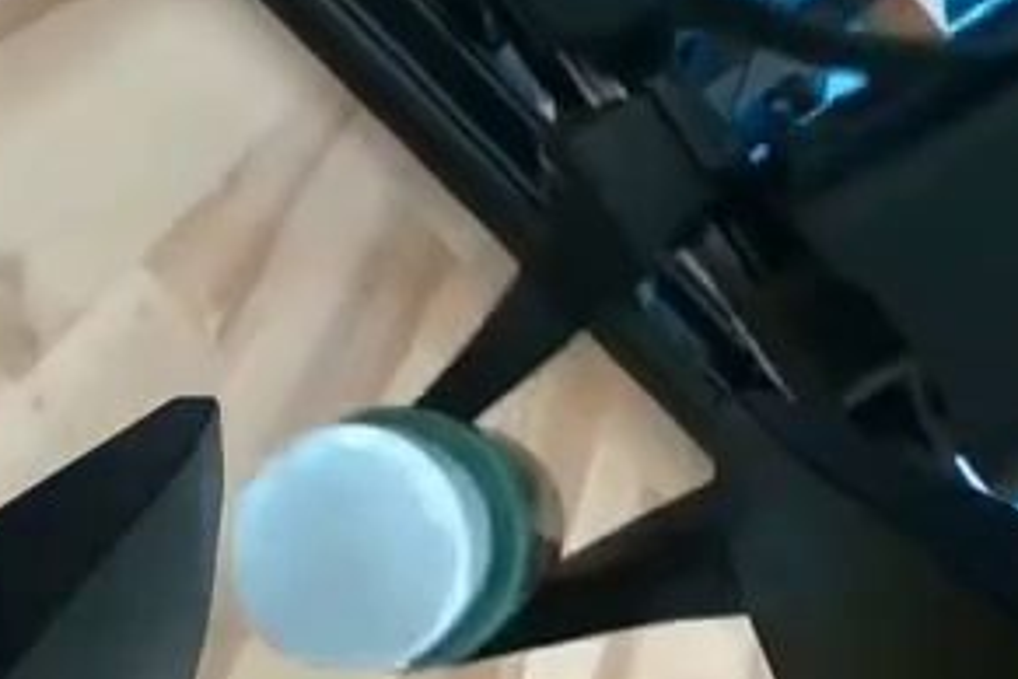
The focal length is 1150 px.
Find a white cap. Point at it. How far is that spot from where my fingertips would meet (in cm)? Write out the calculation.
Where the fingertips would meet: pixel (504, 459), depth ≈ 10.9 cm
White cap: pixel (362, 526), depth ≈ 11.8 cm
Ahead = object depth - fingertip depth = 11.8 - 10.9 = 0.9 cm
Right of the fingertips ≈ -1.4 cm
Down from the fingertips ≈ 0.9 cm
Distance = √(ahead² + right² + down²) = √(0.9² + (-1.4)² + 0.9²) = 1.9 cm
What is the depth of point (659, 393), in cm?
49.1
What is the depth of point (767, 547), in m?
0.10
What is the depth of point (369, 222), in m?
0.43
